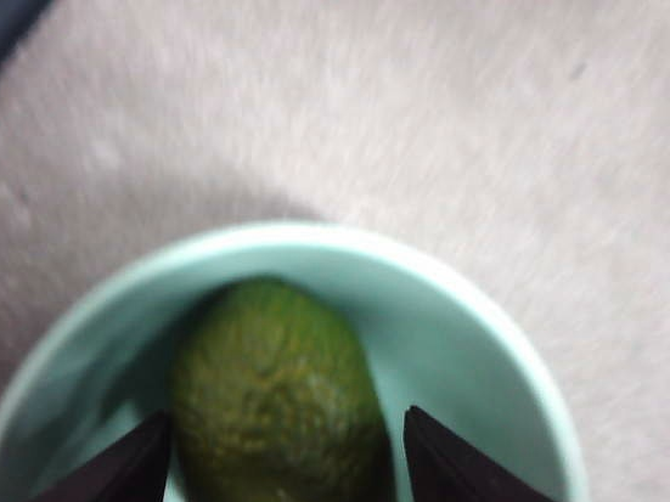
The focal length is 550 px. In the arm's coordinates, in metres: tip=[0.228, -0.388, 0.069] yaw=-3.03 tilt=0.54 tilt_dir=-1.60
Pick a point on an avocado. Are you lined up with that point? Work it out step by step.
Avocado: at (282, 440)
Spot straight below the gripper: (294, 425)
Offset right in the picture ~ -0.004 m
Offset up in the picture ~ -0.002 m
Picture right, in the arm's axes = (cos(yaw), sin(yaw)) = (cos(-3.03), sin(-3.03)) = (-0.994, -0.111)
Picture up, in the arm's axes = (-sin(yaw), cos(yaw)) = (0.111, -0.994)
Move = offset right * picture right + offset up * picture up = -0.004 * (-0.994, -0.111) + (-0.002) * (0.111, -0.994) = (0.004, 0.002) m
Goal = tip + move = (0.228, -0.388) + (0.004, 0.002) = (0.232, -0.386) m
Length of the move = sqrt(0.004**2 + 0.002**2) = 0.004 m
Lined up (within 0.02 m)? 0.004 < 0.02, so yes
